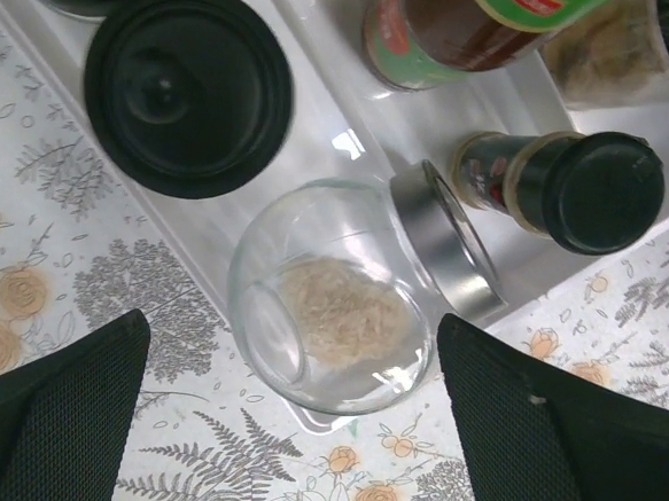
Does the point at x=605, y=393 appear deeper in the image than the point at x=310, y=81? (yes/no)

no

What's the distance from my viewpoint to the point at x=466, y=57?

~15.4 cm

Of the point at x=146, y=303 and the point at x=527, y=20, which one is farther from the camera?

the point at x=146, y=303

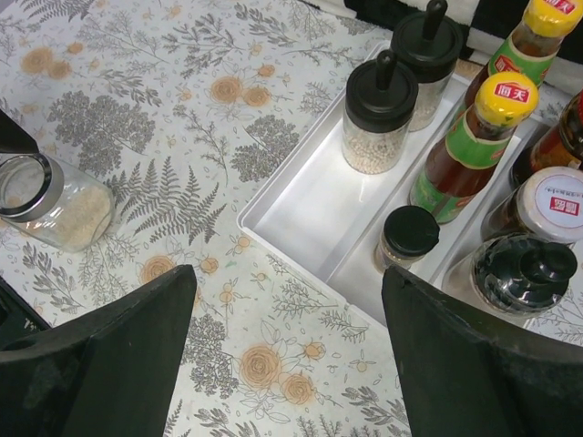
Does the point at x=490, y=290 appear deeper in the image than the point at x=430, y=110? (yes/no)

no

What's the distance from my viewpoint to the point at x=303, y=272?

~36.4 cm

Of the point at x=408, y=308 and the point at x=448, y=57, which one is farther from the camera?

the point at x=448, y=57

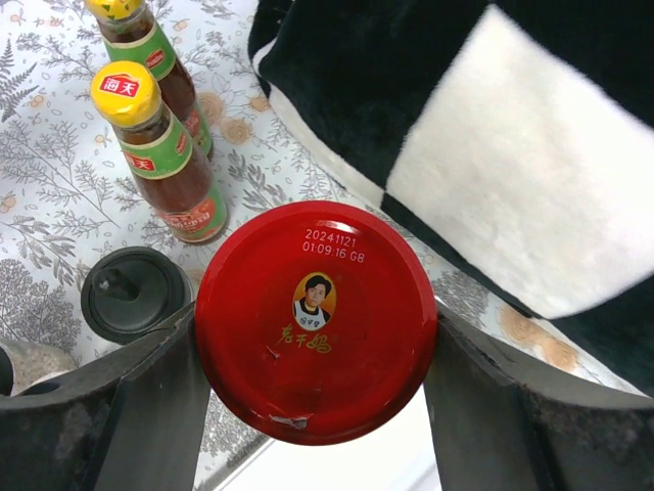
Does the point at x=624, y=174 appear deeper in the image than the point at x=521, y=249? (yes/no)

no

What's the distance from my viewpoint to the point at x=164, y=287?

~26.8 cm

Of the point at x=138, y=51 and the point at x=250, y=263, which one is farther from the camera?

the point at x=138, y=51

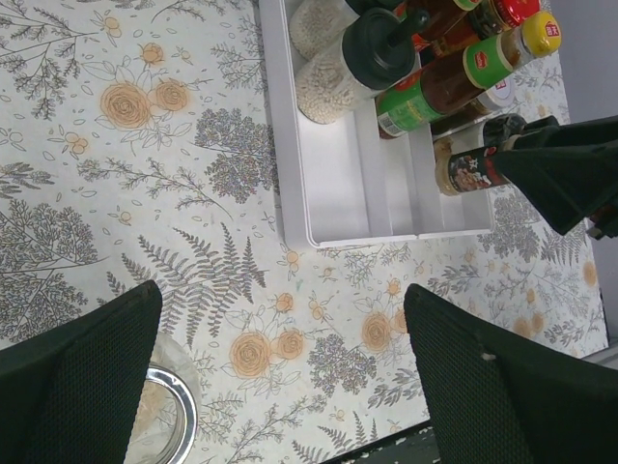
Does the point at x=452, y=413 appear deeper in the image than the point at x=382, y=97? (yes/no)

no

What's the distance from my viewpoint to the point at x=559, y=240?

~66.4 cm

Of the point at x=59, y=379 and the point at x=549, y=205, which one is farther from the camera?

the point at x=549, y=205

